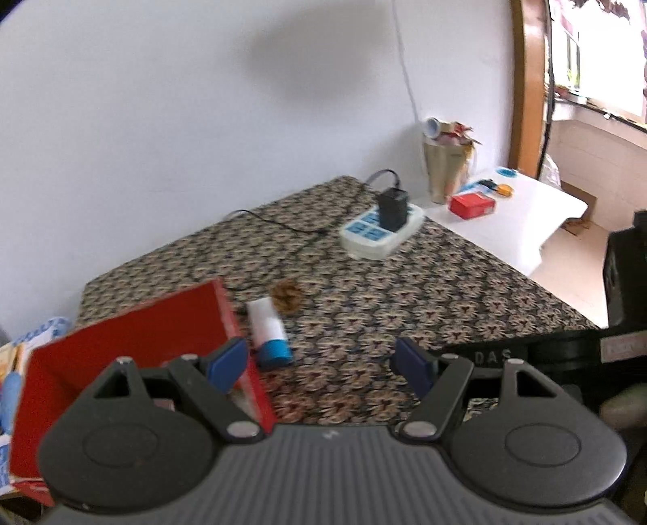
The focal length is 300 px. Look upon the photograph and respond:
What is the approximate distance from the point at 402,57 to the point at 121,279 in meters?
0.947

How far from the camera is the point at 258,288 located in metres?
0.477

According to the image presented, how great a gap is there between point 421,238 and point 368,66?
0.518 metres

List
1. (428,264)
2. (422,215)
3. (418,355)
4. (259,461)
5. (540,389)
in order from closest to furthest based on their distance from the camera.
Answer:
(259,461) → (540,389) → (418,355) → (428,264) → (422,215)

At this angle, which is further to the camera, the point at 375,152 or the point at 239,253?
the point at 375,152

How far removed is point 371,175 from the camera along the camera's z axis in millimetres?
866

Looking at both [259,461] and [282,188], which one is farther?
[282,188]

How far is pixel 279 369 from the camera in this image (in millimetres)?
350

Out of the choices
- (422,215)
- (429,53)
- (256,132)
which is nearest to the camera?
(422,215)

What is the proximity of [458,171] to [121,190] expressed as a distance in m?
0.931

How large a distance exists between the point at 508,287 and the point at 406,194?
0.226 meters

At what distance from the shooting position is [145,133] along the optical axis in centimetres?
49.8

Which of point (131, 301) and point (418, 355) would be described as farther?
point (131, 301)

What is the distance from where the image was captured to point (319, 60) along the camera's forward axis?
0.608m

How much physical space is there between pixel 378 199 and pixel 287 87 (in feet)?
1.248

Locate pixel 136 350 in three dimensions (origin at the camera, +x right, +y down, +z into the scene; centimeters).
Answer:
(-23.4, 9.7, 29.5)

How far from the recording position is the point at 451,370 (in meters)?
0.087

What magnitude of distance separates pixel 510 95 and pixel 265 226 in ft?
4.145

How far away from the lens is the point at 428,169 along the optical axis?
0.916 meters

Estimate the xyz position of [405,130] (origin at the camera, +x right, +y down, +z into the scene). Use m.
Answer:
(0.230, -0.434, 0.848)

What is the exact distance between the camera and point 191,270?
0.539 meters

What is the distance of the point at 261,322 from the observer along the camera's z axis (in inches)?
15.35

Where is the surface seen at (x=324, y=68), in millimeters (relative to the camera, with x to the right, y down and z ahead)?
(-20, -498, 625)
